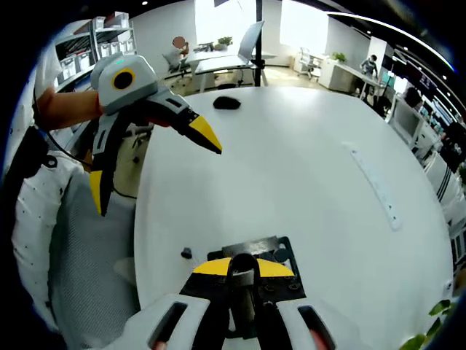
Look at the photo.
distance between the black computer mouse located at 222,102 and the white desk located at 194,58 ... 1.762 metres
